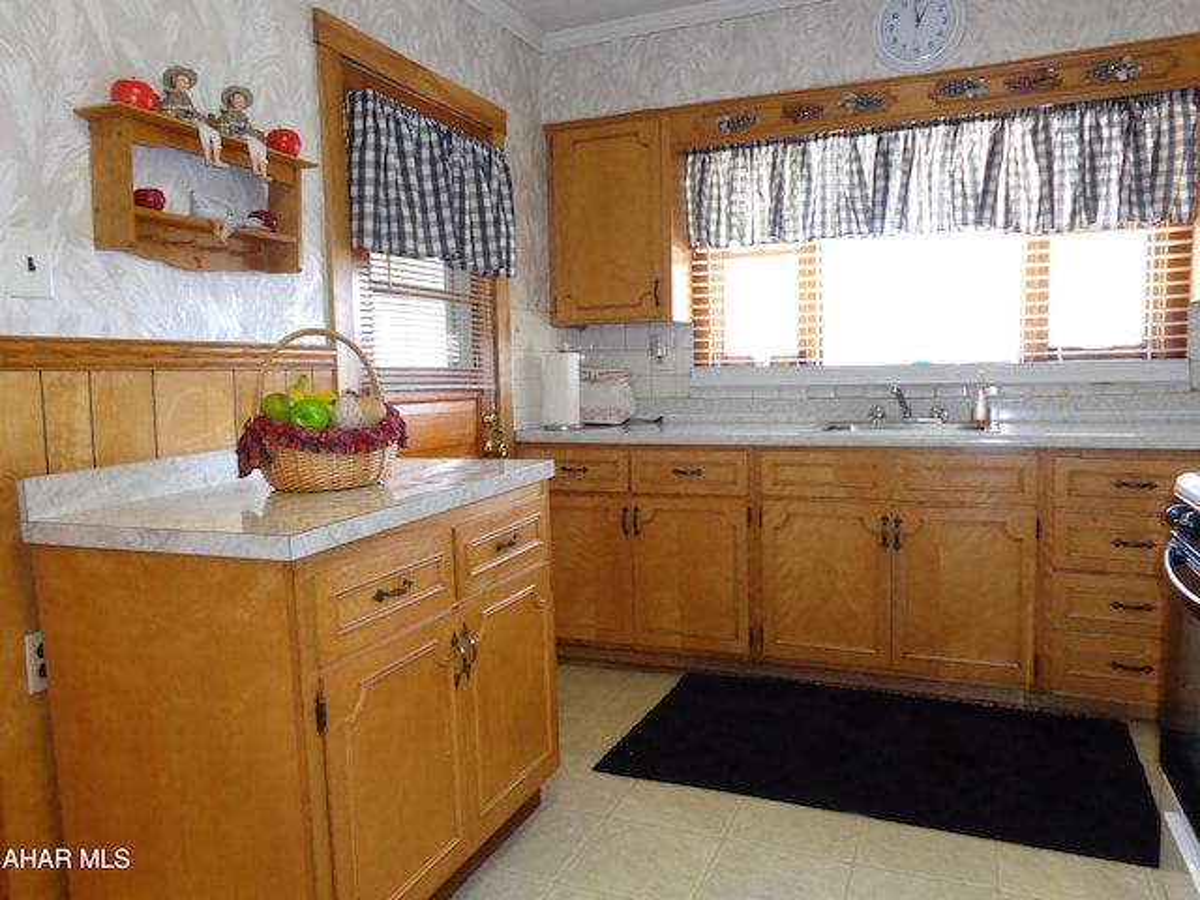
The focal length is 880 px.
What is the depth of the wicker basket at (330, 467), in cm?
182.5
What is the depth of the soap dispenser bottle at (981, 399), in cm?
323.9
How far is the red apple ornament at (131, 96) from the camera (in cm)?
177.2
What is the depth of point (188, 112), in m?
1.895
